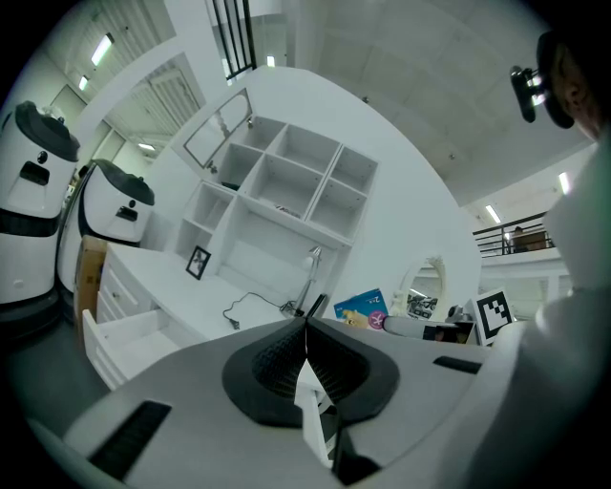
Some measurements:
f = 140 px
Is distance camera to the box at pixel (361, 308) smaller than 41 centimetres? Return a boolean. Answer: true
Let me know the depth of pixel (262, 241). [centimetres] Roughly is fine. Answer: The camera is 94 centimetres from pixel (262, 241).
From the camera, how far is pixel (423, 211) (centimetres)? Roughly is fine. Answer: Around 107 centimetres.
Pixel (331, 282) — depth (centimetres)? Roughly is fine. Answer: 79 centimetres or so.
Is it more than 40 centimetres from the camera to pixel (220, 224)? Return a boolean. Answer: true
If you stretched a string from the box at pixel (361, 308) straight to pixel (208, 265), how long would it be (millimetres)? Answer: Close to 815 millimetres.
